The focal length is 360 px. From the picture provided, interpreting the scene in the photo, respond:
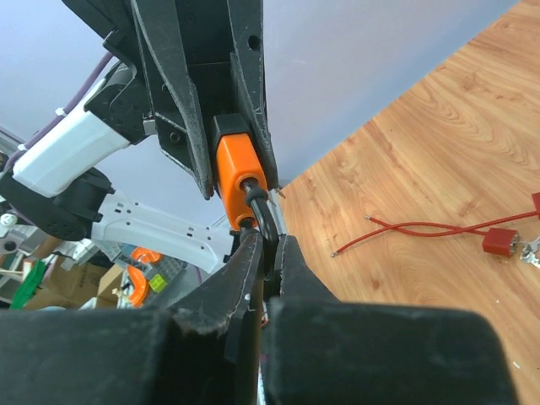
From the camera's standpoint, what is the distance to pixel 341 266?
1.959 feet

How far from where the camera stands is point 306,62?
0.72 meters

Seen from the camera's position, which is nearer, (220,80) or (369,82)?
(220,80)

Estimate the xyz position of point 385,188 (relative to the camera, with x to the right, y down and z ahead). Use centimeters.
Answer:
(20.1, -2.4, 62.6)

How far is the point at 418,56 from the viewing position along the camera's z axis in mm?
744

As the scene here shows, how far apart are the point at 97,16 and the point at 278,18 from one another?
0.46m

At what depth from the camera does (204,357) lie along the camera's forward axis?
0.05 meters

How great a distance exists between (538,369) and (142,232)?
497 millimetres

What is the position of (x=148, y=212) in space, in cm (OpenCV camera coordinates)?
(-17.7, 1.4, 53.2)

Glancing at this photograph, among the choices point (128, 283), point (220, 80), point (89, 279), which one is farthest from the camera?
point (89, 279)

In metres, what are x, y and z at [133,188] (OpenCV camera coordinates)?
(-0.312, -0.032, 0.840)

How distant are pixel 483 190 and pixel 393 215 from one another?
0.14m

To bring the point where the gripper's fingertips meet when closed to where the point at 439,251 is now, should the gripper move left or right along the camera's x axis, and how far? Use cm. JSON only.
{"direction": "right", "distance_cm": 23.7}

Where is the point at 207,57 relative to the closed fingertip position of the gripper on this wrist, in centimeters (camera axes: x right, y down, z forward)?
(-3.5, -10.2, 6.3)

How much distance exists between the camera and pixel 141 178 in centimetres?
82.8

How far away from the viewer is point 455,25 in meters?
0.72

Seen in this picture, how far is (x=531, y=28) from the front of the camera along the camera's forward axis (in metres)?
0.60

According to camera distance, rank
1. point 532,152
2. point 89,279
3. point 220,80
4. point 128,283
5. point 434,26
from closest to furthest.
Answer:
1. point 220,80
2. point 532,152
3. point 434,26
4. point 128,283
5. point 89,279

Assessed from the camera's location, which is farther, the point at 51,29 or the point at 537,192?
the point at 51,29

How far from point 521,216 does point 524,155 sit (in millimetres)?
106

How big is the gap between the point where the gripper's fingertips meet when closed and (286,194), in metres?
0.66

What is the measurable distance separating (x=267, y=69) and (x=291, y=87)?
0.06 metres

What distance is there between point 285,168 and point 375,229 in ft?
1.10

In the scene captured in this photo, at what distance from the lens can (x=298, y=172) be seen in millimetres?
884

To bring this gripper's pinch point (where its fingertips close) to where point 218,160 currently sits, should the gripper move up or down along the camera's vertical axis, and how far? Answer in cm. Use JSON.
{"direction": "up", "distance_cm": 3.7}

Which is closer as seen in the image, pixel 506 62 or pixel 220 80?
pixel 220 80

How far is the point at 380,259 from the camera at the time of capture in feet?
1.81
